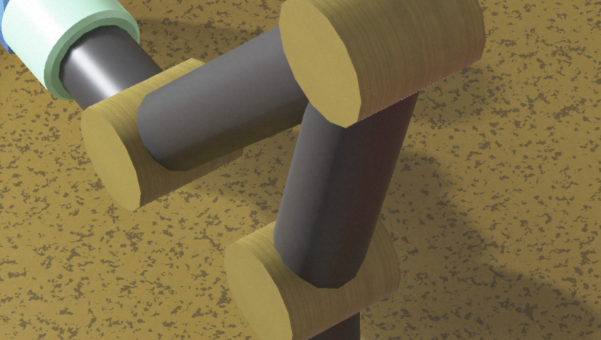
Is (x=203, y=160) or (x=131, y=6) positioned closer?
(x=203, y=160)

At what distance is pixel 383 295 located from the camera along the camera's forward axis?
1274 millimetres

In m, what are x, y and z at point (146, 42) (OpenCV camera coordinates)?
(-0.097, -0.080, 1.579)

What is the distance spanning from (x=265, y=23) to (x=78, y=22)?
0.742 ft

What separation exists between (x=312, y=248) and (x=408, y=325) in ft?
0.669

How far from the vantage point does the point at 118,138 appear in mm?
1333

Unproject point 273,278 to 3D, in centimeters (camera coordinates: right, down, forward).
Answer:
(-1.3, 5.3, 123.5)

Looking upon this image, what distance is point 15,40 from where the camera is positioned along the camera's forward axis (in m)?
1.412

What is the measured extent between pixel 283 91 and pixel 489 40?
1.438 ft

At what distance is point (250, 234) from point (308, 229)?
64mm

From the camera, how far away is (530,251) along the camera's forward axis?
1.441 meters

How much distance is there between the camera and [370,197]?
117.6 cm

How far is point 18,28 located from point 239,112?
0.242 meters

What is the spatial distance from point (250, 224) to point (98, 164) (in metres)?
0.123

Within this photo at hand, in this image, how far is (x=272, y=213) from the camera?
1469 millimetres

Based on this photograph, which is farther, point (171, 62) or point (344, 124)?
point (171, 62)

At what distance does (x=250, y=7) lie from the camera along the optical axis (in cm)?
160.0

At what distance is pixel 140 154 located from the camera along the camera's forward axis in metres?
1.333

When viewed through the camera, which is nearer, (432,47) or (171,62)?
(432,47)

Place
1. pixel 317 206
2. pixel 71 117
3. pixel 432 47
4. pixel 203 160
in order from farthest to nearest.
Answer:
pixel 71 117, pixel 203 160, pixel 317 206, pixel 432 47

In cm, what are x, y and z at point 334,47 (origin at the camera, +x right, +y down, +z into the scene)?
(1.4, -5.2, 106.2)

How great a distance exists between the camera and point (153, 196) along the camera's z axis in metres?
1.352

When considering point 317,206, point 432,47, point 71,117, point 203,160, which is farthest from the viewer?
point 71,117
